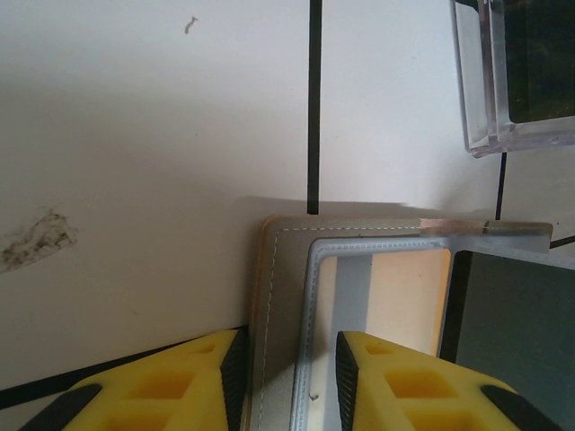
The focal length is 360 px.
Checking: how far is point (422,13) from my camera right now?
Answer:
11.2 cm.
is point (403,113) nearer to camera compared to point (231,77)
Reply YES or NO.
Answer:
NO.
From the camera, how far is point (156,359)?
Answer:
7.3 cm.
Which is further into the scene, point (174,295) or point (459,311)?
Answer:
Point (459,311).
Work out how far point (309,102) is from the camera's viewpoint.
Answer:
9.4 cm.
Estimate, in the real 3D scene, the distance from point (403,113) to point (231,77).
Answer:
6.0 cm.
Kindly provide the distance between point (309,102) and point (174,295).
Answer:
6.0 cm.
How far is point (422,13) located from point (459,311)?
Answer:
10.1 cm.
